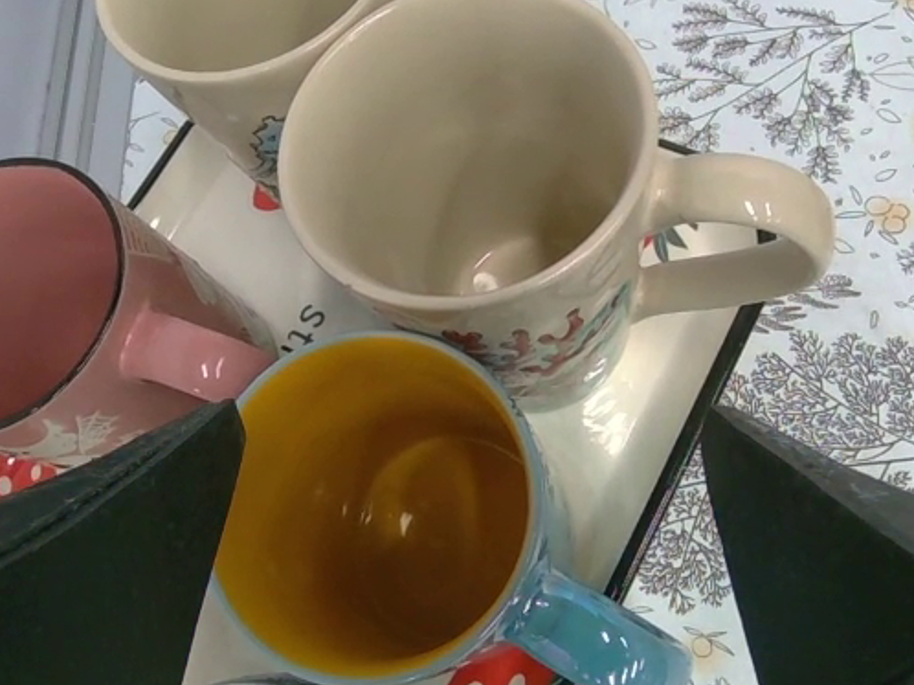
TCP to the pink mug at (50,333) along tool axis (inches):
3.5
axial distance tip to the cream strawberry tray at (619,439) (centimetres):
7.4
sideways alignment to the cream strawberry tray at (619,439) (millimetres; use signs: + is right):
+54
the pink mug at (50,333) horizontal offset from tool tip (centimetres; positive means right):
-14.5
